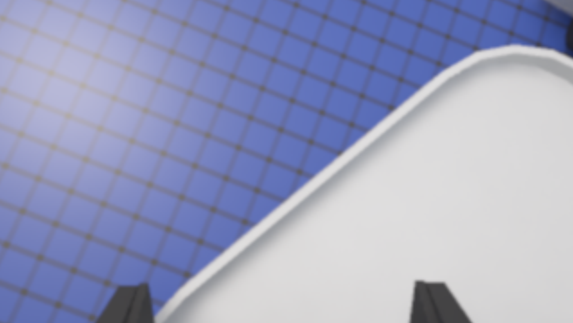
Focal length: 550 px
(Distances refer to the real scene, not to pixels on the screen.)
Prompt: What's the distance between pixel (x=496, y=31) and pixel (x=108, y=113)?
Response: About 13.1 cm apart.

Prompt: What's the distance between pixel (x=403, y=139) and pixel (x=327, y=259)?
Response: About 4.5 cm apart.

Prompt: What's the distance between pixel (x=205, y=8) and pixel (x=503, y=51)?
Response: About 9.6 cm apart.

Prompt: please estimate depth for pixel (x=327, y=259)
Response: Depth: 16.5 cm.

Prompt: What's the camera depth reading for pixel (x=205, y=8)?
Response: Close to 17.4 cm.

Prompt: Compute the depth of pixel (x=496, y=31) in camera coordinates.
Response: Looks like 18.6 cm.

Prompt: What's the distance to pixel (x=403, y=139) from the camera position?
Response: I'd say 17.3 cm.

